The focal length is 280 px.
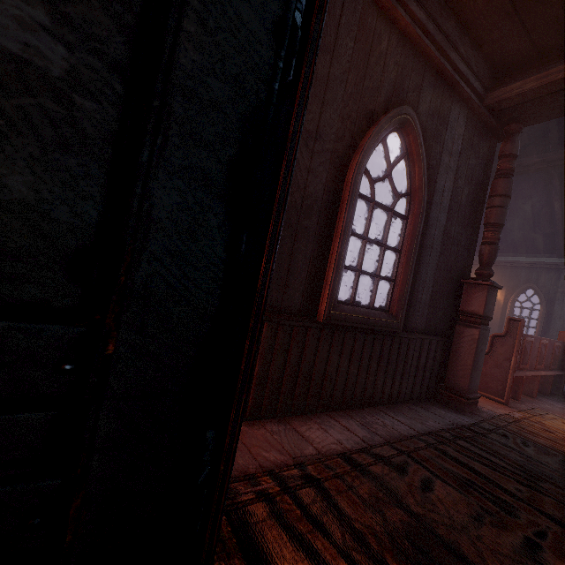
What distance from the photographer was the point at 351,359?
282 cm

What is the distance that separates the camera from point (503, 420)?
3467mm

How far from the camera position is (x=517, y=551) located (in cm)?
143

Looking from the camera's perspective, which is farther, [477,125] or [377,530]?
[477,125]

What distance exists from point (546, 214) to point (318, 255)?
12.3 m

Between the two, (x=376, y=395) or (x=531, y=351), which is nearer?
(x=376, y=395)

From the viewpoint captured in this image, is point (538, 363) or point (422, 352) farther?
point (538, 363)

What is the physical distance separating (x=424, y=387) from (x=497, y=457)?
1.21 meters

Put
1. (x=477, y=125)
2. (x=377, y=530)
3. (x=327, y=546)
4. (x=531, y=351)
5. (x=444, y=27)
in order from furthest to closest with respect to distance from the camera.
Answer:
(x=531, y=351) > (x=477, y=125) > (x=444, y=27) > (x=377, y=530) > (x=327, y=546)

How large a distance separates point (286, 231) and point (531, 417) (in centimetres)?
426

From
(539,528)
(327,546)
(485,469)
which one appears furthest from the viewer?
(485,469)

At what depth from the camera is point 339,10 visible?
2330mm

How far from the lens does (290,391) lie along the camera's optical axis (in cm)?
243

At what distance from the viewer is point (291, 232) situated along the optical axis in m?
2.31

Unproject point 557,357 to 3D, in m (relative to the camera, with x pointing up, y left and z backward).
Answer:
(-1.51, -5.51, -5.66)

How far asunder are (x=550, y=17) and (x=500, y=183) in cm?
163

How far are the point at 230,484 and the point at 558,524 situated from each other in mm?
1978

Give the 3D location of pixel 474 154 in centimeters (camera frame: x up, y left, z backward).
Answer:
(169, -254, -374)

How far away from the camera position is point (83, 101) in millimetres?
515

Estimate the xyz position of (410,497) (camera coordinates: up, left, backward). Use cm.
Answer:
(-128, -76, -168)

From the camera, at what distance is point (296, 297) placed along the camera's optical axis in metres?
2.41

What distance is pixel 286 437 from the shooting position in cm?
212

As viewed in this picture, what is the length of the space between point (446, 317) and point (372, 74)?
118 inches
